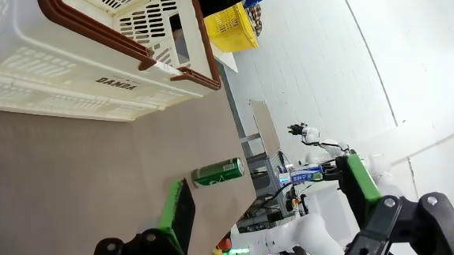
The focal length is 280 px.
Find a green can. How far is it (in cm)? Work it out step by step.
Location: (218, 171)
Endpoints: (214, 163), (220, 183)
Size in the image = sqrt((220 - 214)**2 + (183 - 163)**2) = 21 px
Actual size ~ 5.3 cm
Depth = focal length * actual size / size in the image = 280 * 5.3 / 21 = 70.7 cm
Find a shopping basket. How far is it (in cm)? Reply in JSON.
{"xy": [81, 44], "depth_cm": 19.8}
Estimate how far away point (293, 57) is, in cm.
502.4
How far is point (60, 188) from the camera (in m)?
0.310
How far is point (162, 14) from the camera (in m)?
0.545
